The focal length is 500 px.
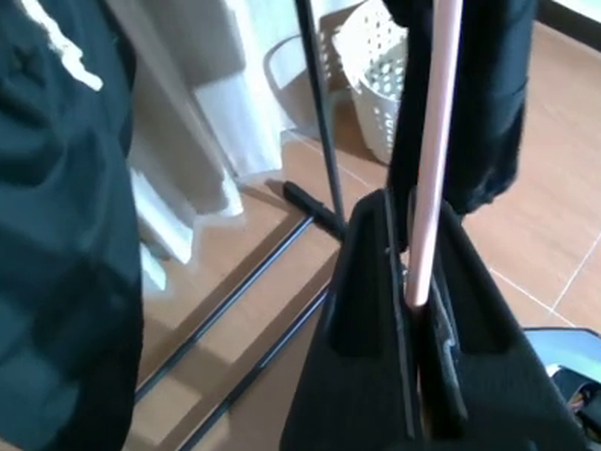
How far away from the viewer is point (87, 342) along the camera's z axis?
453 millimetres

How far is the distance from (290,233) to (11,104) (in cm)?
93.8

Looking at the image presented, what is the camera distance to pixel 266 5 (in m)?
1.06

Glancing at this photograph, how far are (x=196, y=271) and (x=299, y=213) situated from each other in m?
0.30

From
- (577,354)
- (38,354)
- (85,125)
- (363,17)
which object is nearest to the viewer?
(38,354)

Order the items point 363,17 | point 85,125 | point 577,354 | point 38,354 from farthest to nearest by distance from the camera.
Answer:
point 363,17, point 577,354, point 85,125, point 38,354

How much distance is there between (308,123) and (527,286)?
729mm

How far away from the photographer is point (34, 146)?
42.2cm

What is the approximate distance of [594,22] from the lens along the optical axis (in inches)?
53.64

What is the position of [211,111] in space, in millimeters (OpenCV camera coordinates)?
(-193, -254, 1141)

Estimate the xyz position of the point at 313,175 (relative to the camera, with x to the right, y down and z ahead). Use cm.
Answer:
(4.0, -13.7, 136.8)

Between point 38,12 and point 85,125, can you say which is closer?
point 38,12

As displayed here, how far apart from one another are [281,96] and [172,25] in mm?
411

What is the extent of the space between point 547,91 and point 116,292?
52.96 inches

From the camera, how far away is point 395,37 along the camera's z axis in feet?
4.25

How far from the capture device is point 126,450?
1150 millimetres

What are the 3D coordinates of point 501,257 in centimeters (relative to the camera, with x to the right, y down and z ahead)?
(49.7, 7.9, 117.0)

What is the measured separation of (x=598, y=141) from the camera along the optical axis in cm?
127.8

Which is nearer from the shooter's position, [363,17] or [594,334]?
[594,334]

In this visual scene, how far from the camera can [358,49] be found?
1228 millimetres

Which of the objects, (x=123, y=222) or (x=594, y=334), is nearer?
(x=123, y=222)

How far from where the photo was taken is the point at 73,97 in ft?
1.53

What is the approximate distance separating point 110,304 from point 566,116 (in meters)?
1.32
